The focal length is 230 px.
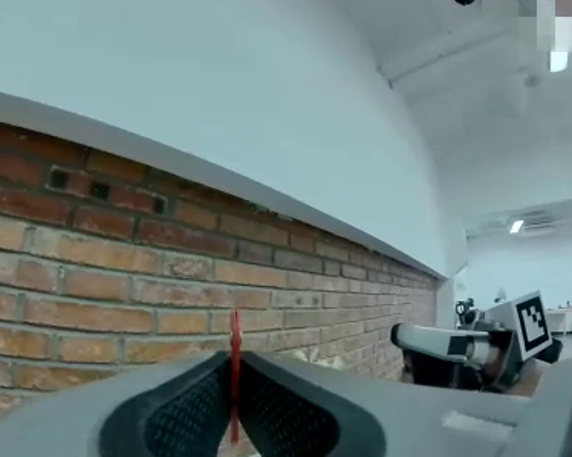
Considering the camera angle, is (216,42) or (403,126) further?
(403,126)

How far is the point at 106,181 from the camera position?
343 millimetres

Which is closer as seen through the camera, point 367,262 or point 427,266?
point 367,262

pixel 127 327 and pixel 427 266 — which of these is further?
pixel 427 266

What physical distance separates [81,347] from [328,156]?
0.726m

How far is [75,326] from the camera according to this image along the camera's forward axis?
0.264 m

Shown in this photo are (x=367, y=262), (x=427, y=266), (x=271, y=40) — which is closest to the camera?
(x=271, y=40)

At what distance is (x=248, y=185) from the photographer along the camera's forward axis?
45.6cm

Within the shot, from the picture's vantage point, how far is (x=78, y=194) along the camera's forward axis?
0.303 metres

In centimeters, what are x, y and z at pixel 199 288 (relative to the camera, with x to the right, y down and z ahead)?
(-18.1, 12.9, 45.8)

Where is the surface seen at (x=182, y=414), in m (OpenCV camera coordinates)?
(-0.032, 0.064, 0.059)

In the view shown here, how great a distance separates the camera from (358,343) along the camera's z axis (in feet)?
3.125

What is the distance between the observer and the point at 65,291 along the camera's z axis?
263mm

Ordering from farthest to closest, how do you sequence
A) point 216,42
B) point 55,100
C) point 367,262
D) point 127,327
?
point 367,262, point 216,42, point 127,327, point 55,100

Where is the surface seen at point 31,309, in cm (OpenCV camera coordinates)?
(-39.7, 12.9, 21.4)

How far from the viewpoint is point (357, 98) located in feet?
3.166

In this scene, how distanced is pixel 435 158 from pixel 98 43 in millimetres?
3121

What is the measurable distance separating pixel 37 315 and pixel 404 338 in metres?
0.522

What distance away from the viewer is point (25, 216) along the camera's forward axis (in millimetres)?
228

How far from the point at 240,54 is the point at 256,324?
0.665m

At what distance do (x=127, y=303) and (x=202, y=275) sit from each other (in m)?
0.169

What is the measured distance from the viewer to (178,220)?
446 millimetres

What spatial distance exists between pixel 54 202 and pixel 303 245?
65.8 cm
